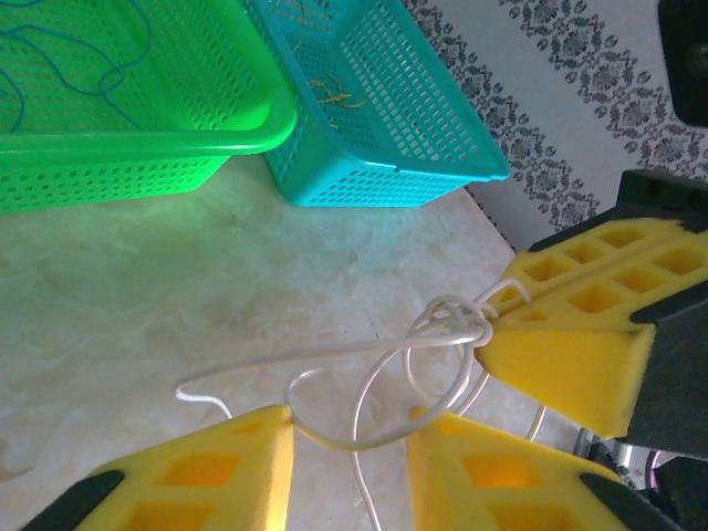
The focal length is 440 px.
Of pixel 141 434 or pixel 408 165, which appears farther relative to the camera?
pixel 408 165

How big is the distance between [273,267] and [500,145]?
0.456 m

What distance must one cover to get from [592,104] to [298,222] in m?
0.440

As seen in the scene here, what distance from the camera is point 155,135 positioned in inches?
8.57

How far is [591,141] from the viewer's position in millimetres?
576

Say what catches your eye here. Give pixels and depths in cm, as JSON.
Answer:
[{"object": "teal basket", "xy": [366, 183], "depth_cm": 37.8}, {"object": "bright green basket", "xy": [111, 170], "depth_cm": 24.0}]

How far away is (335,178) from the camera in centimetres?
34.5

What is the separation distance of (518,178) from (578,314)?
59.4cm

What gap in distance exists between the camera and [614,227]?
0.129 m

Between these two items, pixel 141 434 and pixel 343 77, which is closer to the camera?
pixel 141 434

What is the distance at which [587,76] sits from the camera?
0.556m

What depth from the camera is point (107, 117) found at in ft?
1.056

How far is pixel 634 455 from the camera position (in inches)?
19.62

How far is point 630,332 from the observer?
9.6 centimetres

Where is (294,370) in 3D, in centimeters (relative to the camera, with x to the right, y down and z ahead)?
(-3.7, 7.1, 30.8)

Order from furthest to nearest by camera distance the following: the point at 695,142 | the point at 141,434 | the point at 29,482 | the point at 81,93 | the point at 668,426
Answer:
the point at 695,142
the point at 81,93
the point at 141,434
the point at 29,482
the point at 668,426

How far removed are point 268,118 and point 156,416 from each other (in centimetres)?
19.5

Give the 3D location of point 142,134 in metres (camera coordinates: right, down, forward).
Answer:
(-0.101, -0.067, 0.214)
